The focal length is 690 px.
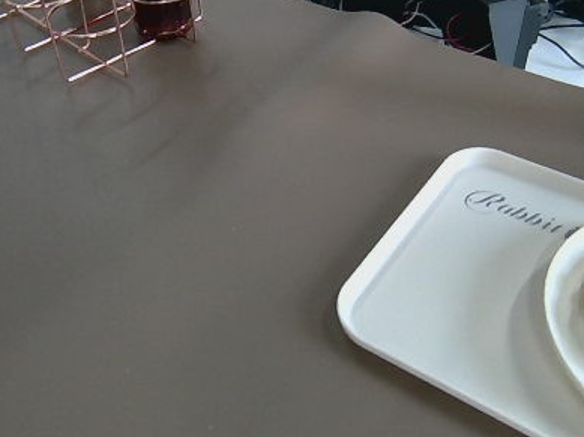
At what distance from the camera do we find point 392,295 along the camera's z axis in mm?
483

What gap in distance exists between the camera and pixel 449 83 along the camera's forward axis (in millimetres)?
661

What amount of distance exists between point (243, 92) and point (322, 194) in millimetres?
163

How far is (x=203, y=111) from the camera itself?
2.118 feet

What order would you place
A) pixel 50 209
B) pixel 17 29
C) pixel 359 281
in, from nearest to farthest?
pixel 359 281
pixel 50 209
pixel 17 29

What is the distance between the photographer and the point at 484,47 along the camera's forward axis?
0.793 meters

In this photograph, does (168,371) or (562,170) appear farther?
(562,170)

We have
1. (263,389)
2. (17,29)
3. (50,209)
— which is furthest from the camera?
(17,29)

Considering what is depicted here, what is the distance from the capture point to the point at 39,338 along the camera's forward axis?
473 millimetres

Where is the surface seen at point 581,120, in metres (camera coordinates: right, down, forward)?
(0.256, -0.086, 0.610)

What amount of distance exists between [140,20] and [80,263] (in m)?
0.319

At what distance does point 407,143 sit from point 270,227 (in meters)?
0.151

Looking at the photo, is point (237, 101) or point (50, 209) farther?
point (237, 101)

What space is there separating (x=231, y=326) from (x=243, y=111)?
242 mm

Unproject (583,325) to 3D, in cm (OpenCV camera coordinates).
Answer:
(18.9, 6.9, 45.2)

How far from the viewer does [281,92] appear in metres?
0.663

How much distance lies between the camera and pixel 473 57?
0.690m

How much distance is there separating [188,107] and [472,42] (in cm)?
36.3

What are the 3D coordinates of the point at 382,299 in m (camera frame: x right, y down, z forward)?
(0.062, 0.056, 0.480)

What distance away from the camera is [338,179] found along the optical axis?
57.2 centimetres

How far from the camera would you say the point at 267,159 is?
23.34 inches

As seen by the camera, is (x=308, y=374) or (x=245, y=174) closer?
(x=308, y=374)

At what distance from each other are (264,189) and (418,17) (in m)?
0.390
